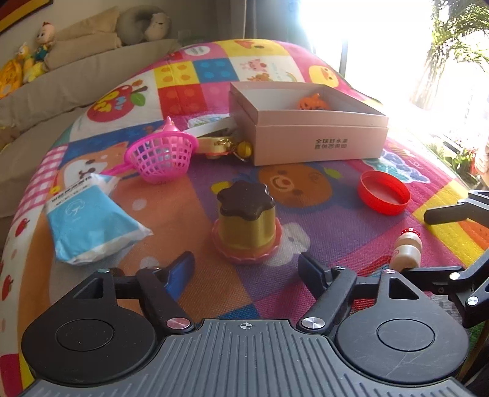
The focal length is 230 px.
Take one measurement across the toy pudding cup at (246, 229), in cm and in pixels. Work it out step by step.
Real size ~ 5.7 cm
Edge pixels: (245, 181), (248, 260)
Size in pixels = sqrt((248 - 245)**2 + (260 - 181)**2) = 79 px
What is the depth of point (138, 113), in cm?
40.6
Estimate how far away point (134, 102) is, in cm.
41.1
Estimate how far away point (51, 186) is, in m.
0.241
